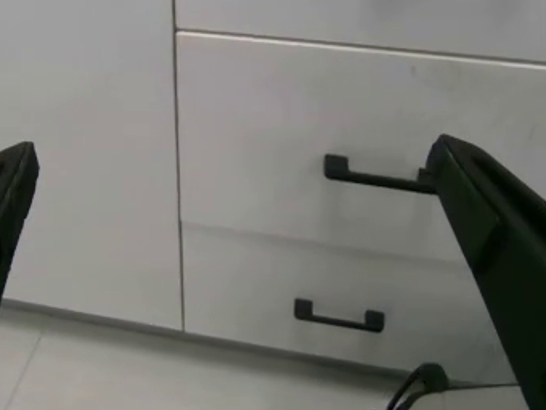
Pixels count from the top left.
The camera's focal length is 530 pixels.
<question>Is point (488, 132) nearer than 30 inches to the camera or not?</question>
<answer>yes</answer>
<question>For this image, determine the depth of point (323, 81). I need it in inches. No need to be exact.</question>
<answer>I'd say 17 inches.</answer>
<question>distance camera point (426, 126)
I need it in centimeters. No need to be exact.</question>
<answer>46 centimeters.</answer>
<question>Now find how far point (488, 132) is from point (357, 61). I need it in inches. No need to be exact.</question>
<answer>Close to 5 inches.</answer>
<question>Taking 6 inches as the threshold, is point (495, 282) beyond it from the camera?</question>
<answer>no</answer>
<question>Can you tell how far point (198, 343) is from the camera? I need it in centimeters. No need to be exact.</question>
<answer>Point (198, 343) sits about 77 centimeters away.</answer>
